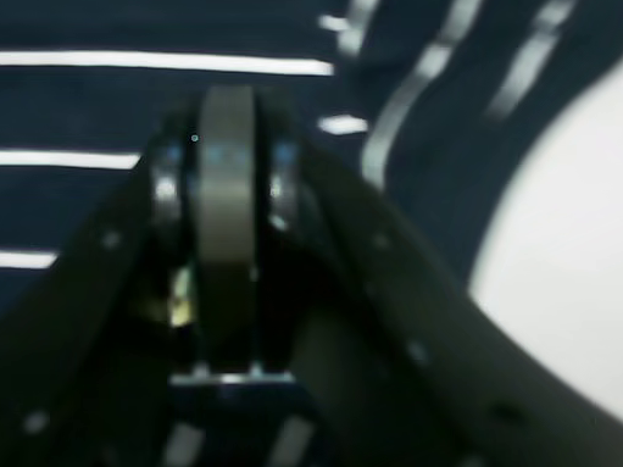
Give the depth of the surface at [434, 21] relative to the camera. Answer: 7.2 inches.
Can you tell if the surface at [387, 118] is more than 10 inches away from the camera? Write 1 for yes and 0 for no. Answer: 0
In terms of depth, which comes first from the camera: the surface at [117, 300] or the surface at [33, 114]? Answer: The surface at [117, 300].
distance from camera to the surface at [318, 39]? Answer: 7.1 inches.
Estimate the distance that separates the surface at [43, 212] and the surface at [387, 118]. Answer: 3.8 inches.
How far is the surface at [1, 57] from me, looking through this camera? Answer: 7.0 inches.
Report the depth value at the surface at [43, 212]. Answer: 7.0 inches.
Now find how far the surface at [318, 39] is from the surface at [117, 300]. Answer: 5.0 inches.
